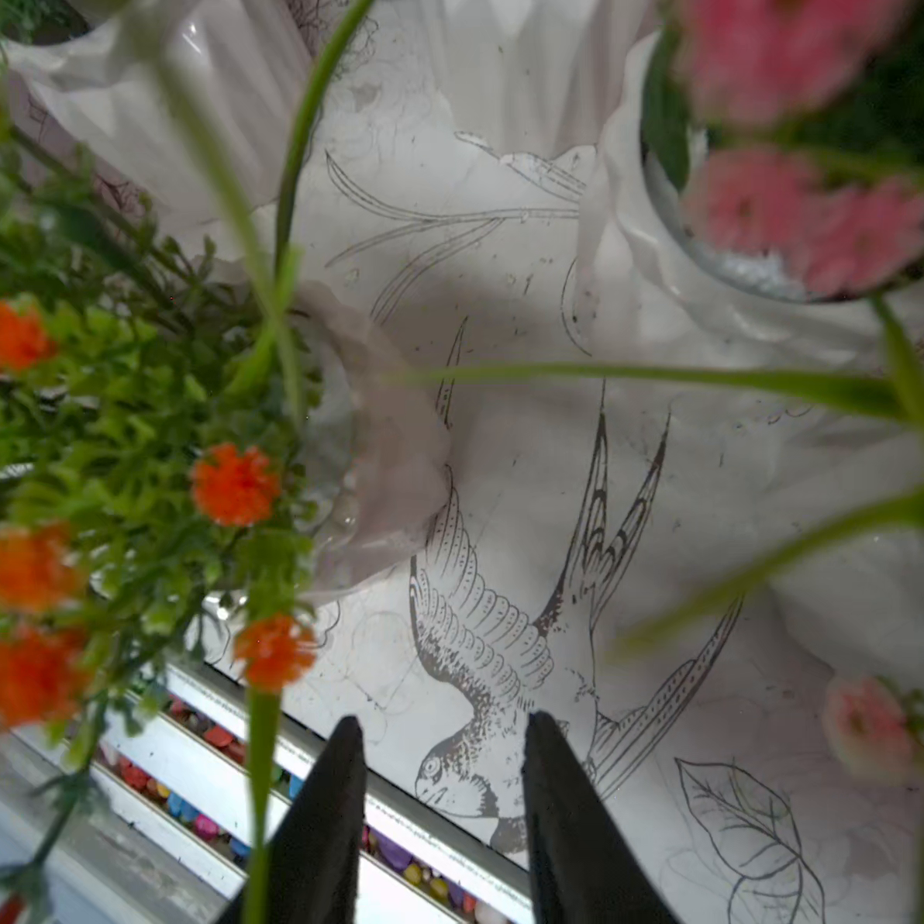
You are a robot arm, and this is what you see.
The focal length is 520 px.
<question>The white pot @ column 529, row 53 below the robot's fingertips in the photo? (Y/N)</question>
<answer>N</answer>
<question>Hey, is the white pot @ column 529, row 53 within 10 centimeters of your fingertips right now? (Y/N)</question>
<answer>N</answer>
